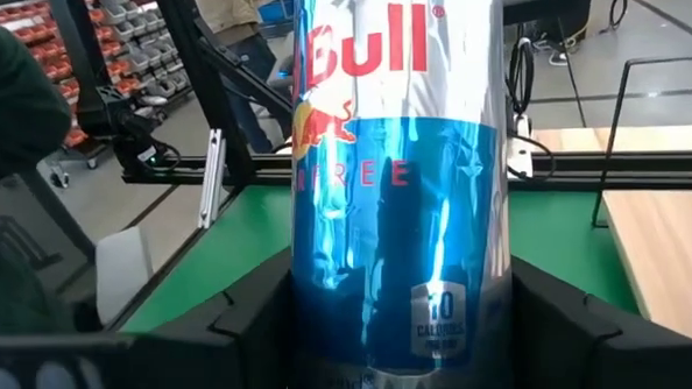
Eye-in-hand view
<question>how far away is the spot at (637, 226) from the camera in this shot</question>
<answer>33.8 cm.</answer>
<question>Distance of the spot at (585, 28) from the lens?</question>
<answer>349.3 cm.</answer>
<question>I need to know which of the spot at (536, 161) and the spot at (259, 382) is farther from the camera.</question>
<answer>The spot at (536, 161).</answer>
